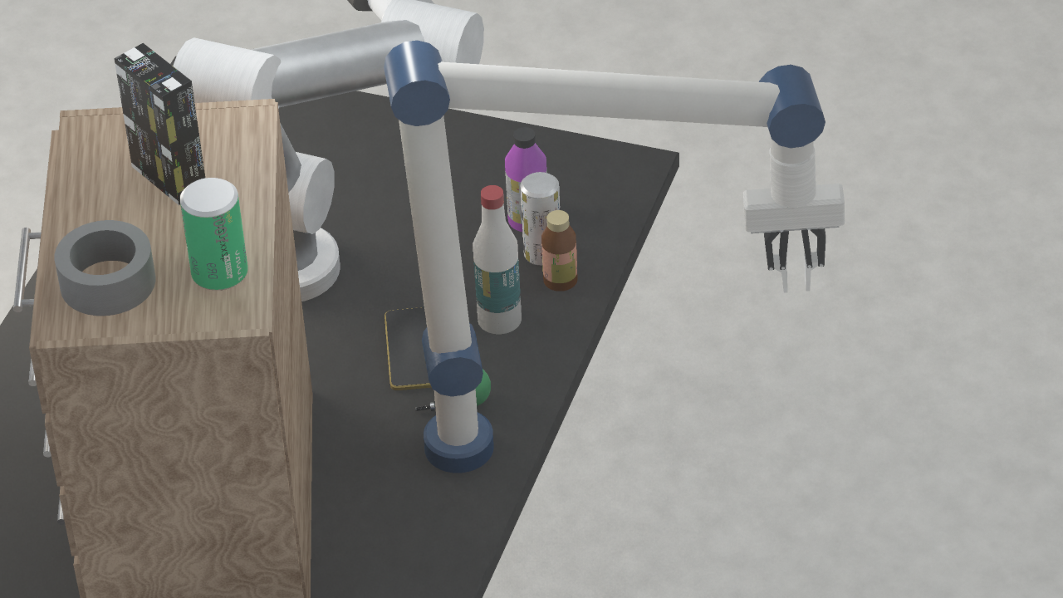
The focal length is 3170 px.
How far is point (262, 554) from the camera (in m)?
3.851
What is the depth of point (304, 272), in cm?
437.0
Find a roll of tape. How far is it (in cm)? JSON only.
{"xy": [107, 286], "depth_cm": 360.3}
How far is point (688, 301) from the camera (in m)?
5.467
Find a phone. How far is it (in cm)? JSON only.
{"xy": [406, 349], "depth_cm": 429.2}
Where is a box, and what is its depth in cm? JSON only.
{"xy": [159, 120], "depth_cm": 368.9}
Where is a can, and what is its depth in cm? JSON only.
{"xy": [536, 211], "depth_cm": 433.9}
